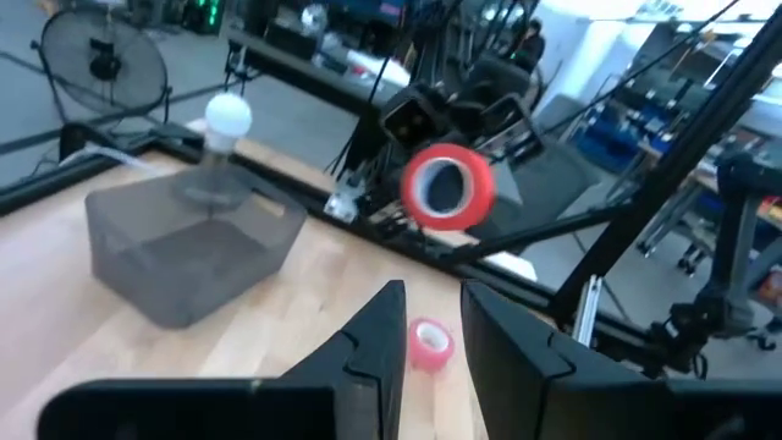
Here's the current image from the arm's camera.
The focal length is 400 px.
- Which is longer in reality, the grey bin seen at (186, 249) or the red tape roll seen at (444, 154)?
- The grey bin.
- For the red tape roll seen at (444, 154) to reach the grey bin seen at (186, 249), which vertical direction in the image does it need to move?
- Down.
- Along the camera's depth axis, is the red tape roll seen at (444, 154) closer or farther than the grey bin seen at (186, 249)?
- Closer.
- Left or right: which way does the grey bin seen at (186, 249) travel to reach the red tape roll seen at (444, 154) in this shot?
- Right.
